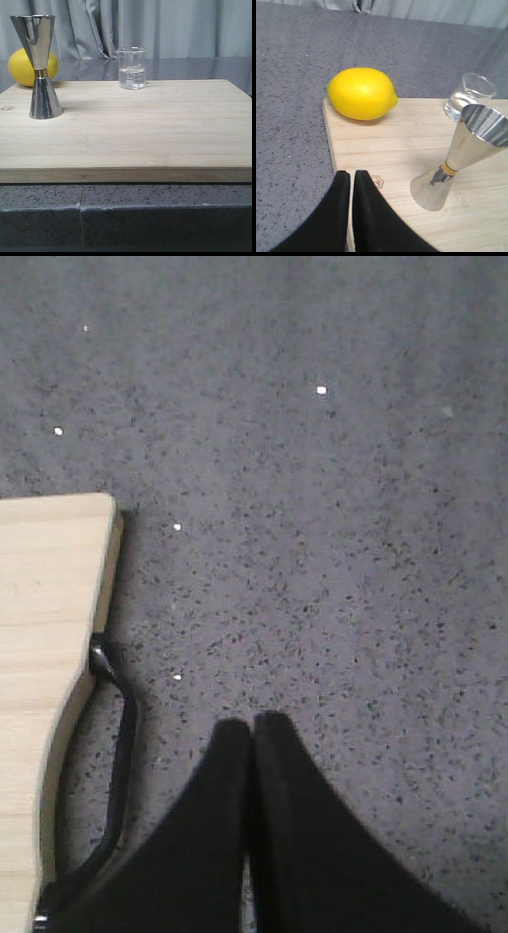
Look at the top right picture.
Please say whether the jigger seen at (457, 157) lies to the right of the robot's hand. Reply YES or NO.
YES
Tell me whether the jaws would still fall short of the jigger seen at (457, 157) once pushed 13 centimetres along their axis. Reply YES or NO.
NO
